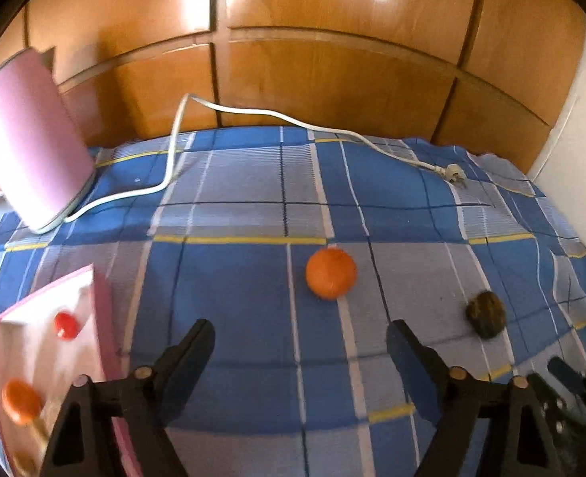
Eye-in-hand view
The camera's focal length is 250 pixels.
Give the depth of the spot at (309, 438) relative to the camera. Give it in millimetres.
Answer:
120 millimetres
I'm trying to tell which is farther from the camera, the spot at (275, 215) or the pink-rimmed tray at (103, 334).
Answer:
The spot at (275, 215)
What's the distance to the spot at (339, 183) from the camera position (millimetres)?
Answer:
278 millimetres
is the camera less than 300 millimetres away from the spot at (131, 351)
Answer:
Yes
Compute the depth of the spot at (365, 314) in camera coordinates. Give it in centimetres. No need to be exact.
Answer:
18 centimetres
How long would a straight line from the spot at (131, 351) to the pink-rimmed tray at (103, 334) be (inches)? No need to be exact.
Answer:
1 inch
